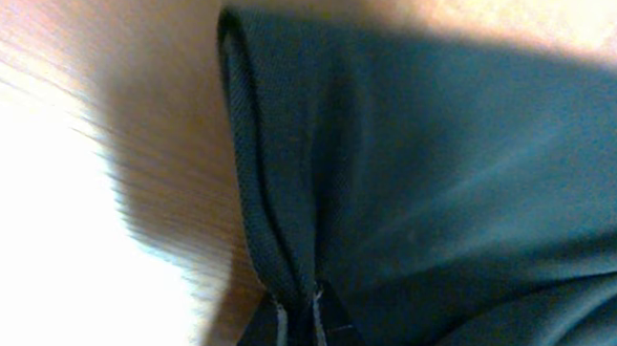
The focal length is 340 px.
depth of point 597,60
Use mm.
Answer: Roughly 178 millimeters from the viewpoint.
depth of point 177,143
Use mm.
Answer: Roughly 113 millimeters from the viewpoint.
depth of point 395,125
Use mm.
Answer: Roughly 145 millimeters from the viewpoint.
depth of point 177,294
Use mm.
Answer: Roughly 124 millimeters from the viewpoint.
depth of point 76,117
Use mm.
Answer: Roughly 101 millimeters from the viewpoint.
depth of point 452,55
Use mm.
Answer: Roughly 146 millimeters from the viewpoint.
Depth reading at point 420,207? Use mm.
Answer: 156 millimeters from the camera.
